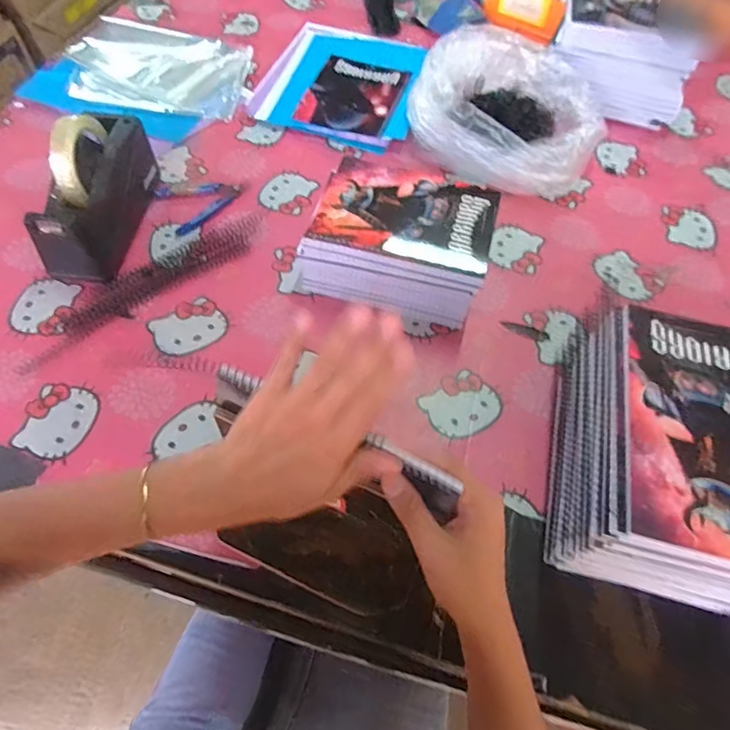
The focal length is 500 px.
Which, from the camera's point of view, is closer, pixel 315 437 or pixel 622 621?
pixel 315 437

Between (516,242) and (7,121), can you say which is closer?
(516,242)

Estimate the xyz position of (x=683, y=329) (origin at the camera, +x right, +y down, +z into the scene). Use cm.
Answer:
(26.6, -3.0, 41.6)

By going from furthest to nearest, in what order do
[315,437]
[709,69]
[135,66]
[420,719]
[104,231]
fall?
1. [709,69]
2. [135,66]
3. [104,231]
4. [420,719]
5. [315,437]

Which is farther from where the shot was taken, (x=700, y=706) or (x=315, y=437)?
(x=700, y=706)

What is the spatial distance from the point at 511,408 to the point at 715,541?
0.754 ft

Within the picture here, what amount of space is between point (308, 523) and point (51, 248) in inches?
16.81

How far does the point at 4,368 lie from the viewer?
0.538m

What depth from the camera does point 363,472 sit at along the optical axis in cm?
34.0

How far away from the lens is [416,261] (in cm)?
52.6

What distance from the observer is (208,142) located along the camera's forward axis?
29.66 inches

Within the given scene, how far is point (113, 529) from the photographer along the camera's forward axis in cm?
32.1

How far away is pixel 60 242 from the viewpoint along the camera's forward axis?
0.567 m

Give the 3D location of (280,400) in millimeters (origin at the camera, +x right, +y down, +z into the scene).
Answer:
(-57, 24, 338)

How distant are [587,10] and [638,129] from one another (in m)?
0.202

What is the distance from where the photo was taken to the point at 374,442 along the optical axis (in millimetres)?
346

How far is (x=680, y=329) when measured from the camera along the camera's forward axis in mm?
415

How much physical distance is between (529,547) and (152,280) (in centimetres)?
51.5

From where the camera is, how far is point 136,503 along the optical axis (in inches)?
12.81

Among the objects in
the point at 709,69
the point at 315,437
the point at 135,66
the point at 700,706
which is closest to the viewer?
the point at 315,437

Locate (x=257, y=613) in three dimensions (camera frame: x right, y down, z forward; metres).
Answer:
(-0.097, 0.226, 0.451)

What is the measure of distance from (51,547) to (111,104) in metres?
0.710

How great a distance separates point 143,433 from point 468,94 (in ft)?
2.259
